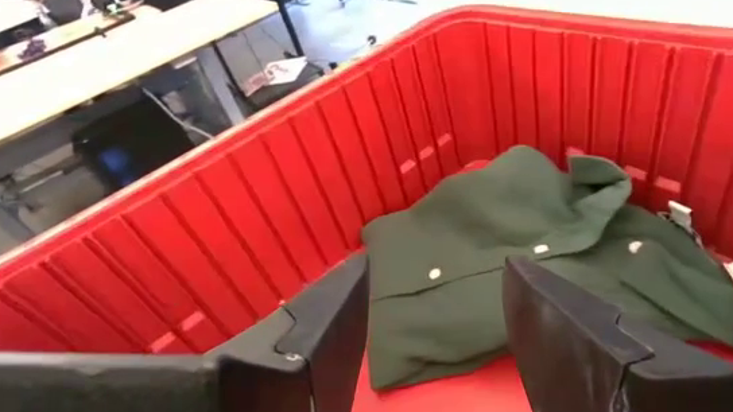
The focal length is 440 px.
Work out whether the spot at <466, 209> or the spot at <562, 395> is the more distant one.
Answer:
the spot at <466, 209>
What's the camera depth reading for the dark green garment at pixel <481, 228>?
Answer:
408 mm
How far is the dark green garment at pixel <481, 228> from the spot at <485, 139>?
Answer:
186 mm
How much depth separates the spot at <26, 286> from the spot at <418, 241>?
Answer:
108 mm
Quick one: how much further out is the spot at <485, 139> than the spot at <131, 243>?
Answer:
188 mm
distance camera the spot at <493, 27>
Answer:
456 mm
